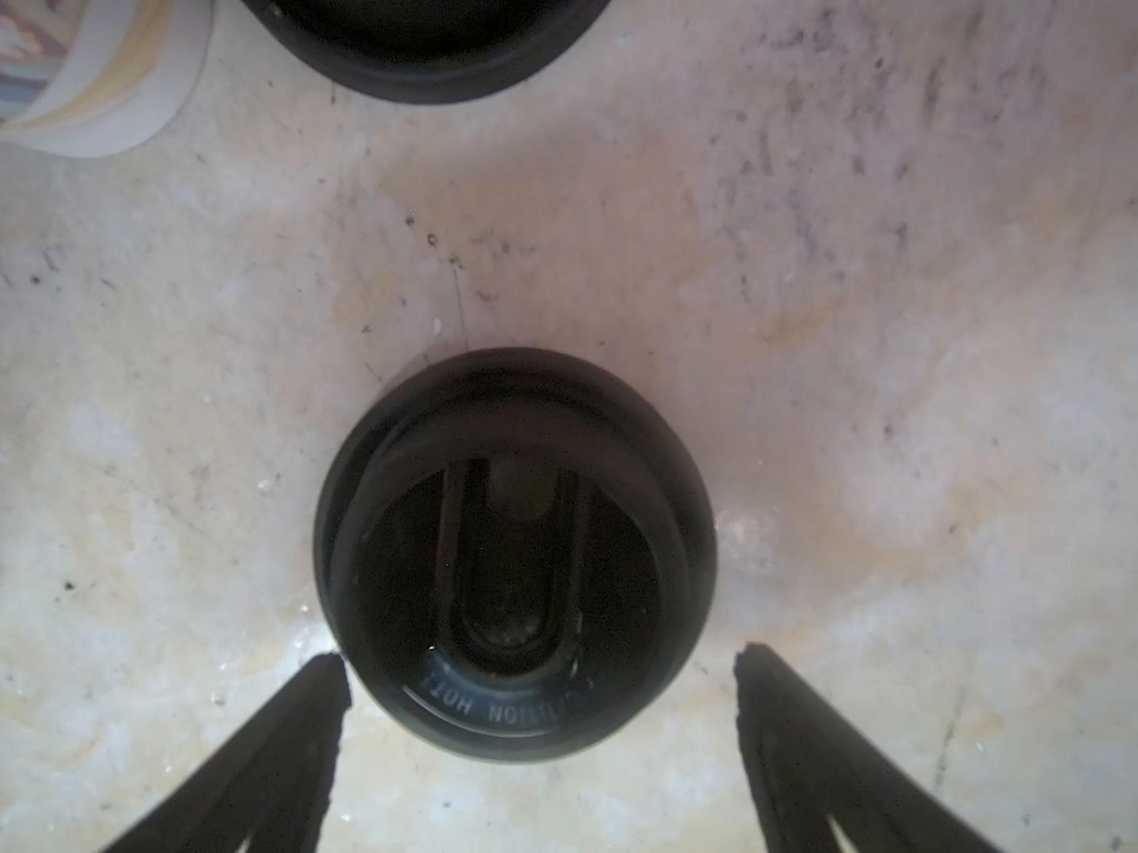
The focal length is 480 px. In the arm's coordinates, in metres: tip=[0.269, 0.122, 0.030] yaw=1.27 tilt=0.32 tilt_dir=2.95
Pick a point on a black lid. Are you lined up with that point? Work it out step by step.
Black lid: at (513, 554)
Going straight down, the gripper lands at: (540, 666)
Offset right in the image ≈ -0.006 m
Offset up in the image ≈ 0.020 m
Image right, in the arm's axes = (cos(yaw), sin(yaw)) = (cos(1.27), sin(1.27)) = (0.296, 0.955)
Image up, in the arm's axes = (-sin(yaw), cos(yaw)) = (-0.955, 0.296)
Move = offset right × image right + offset up × image up = -0.006 × (0.296, 0.955) + 0.020 × (-0.955, 0.296) = (-0.021, 0.000) m
Goal = tip + move = (0.269, 0.122) + (-0.021, 0.000) = (0.248, 0.122) m
Length of the move = √((-0.021)² + 0.000²) = 0.021 m
Lined up (within 0.02 m)? 0.021 ≥ 0.02, so no
